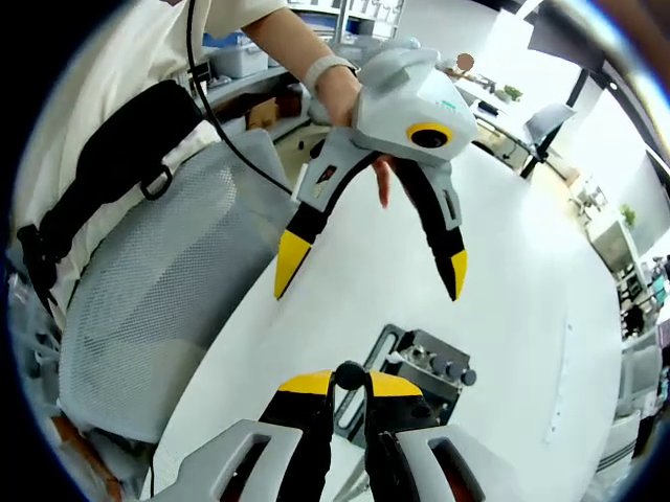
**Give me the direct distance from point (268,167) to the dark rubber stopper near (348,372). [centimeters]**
25.0 centimeters.

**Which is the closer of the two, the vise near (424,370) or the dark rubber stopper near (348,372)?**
The dark rubber stopper.

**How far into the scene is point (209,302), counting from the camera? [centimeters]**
25.4 centimeters.

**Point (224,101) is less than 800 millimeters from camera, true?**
No.

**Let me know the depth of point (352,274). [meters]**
0.296 meters.

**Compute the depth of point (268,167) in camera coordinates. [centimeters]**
25.2 centimeters.

